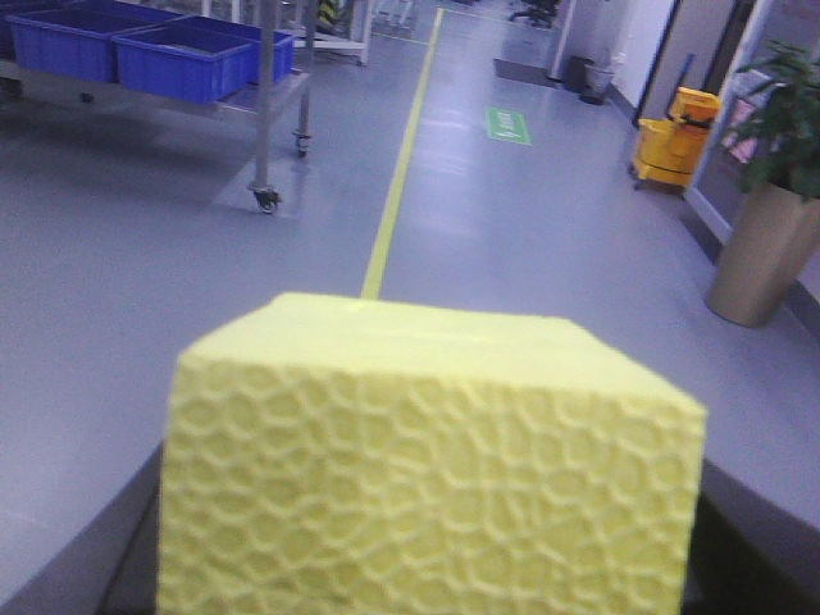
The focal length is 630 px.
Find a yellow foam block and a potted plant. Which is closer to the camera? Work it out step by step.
Yellow foam block: pixel (429, 460), depth ≈ 7.2 cm
Potted plant: pixel (769, 192), depth ≈ 217.3 cm
Comparison: 7.2 < 217.3
Closer: yellow foam block
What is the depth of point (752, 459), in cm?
166.8
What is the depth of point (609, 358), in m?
0.091
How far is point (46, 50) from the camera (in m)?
2.136
